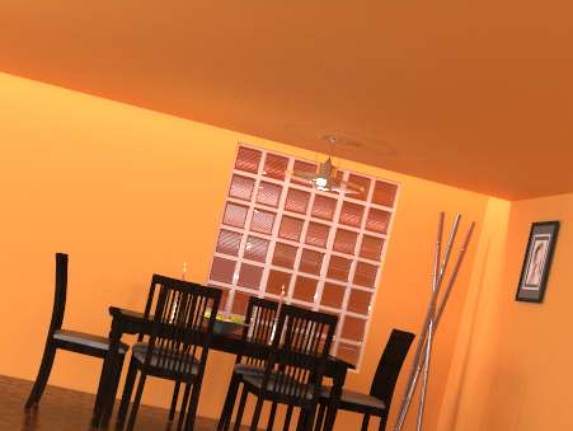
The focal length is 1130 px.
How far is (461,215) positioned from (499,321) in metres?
0.94

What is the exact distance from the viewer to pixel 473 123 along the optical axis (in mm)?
4761

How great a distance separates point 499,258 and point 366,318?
0.94 metres

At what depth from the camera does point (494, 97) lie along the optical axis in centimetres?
417

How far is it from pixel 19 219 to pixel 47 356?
4.67 feet

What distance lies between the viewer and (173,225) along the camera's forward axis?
6.98 meters

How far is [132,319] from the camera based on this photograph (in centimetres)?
548

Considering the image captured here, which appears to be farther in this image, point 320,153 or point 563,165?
point 320,153

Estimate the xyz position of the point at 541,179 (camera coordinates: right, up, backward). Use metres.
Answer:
(1.31, 0.18, -5.80)

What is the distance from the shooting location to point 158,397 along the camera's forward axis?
6919 millimetres

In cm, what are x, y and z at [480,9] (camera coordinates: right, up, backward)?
(53, 56, -314)

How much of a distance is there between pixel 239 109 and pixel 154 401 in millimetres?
2093

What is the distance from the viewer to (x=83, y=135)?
6909mm

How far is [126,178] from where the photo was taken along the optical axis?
6940 mm

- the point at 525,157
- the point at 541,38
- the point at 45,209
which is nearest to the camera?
the point at 541,38

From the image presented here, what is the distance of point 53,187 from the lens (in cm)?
687

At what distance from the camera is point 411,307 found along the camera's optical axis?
720cm

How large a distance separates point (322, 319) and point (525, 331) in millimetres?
1378

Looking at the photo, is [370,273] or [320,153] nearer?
[320,153]

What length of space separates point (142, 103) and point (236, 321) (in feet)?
4.52

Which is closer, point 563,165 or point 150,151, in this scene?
point 563,165

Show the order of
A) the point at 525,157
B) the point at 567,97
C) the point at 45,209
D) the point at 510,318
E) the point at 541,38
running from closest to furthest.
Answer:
1. the point at 541,38
2. the point at 567,97
3. the point at 525,157
4. the point at 510,318
5. the point at 45,209

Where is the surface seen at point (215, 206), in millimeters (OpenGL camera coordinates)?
(-442, 53, -7025)
